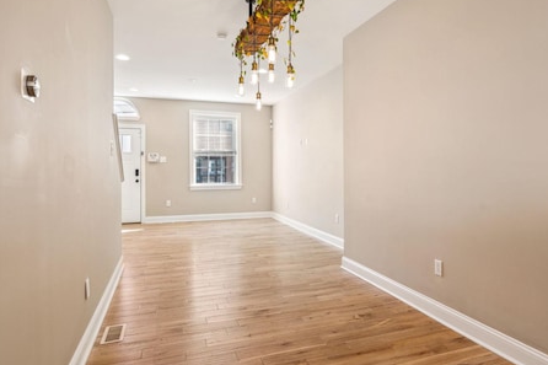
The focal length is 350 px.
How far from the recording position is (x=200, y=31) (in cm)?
385

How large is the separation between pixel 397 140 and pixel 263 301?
1.85 m

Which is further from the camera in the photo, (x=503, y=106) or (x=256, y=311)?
(x=256, y=311)

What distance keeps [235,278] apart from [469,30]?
3118mm

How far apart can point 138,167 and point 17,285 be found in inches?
265

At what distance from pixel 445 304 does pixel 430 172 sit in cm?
99

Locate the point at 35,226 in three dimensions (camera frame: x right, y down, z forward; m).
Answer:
(-0.95, 0.17, 1.53)

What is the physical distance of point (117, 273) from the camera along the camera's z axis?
3871mm

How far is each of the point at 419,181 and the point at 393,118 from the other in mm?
651

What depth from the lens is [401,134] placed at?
9.80 feet

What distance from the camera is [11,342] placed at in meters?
1.31

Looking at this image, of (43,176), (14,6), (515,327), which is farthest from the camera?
(515,327)

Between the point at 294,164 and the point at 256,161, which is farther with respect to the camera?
the point at 256,161

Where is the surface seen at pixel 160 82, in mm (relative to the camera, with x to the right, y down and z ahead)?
(-1948, -1750, 6296)

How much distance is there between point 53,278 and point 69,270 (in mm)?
293

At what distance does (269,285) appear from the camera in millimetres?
3558

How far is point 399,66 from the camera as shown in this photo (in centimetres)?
297

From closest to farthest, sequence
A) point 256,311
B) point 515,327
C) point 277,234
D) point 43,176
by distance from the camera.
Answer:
point 43,176
point 515,327
point 256,311
point 277,234

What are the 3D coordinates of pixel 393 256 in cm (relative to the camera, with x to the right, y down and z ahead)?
(111, 67, 316)

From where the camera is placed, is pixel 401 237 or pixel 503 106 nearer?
pixel 503 106

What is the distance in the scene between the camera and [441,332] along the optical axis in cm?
243

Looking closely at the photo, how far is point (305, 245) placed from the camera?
17.6 ft

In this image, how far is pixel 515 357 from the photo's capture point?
2.01 meters
